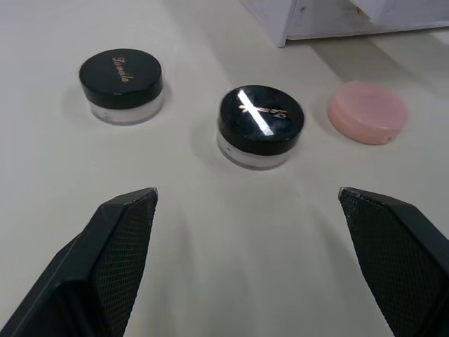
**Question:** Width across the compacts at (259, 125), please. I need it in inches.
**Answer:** 1.9

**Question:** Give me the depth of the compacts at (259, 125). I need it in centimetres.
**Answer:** 15.9

